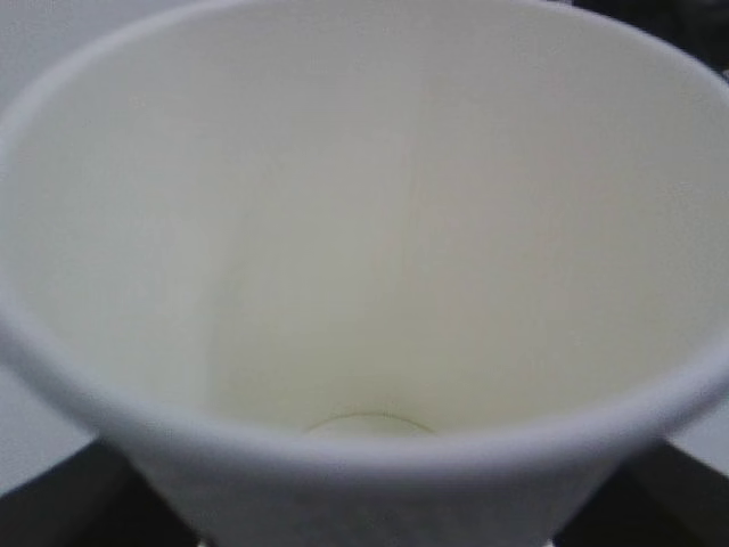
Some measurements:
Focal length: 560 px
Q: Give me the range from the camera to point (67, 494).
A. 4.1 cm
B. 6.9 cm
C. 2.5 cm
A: B.
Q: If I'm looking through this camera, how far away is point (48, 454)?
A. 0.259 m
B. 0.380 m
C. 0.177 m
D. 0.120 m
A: A.
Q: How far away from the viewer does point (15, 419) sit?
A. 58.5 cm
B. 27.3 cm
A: B.
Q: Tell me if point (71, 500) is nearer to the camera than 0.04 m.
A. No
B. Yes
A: A.
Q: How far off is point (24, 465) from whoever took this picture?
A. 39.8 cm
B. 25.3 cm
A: B.
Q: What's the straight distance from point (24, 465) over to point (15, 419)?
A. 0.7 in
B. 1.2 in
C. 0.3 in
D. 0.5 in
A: B.
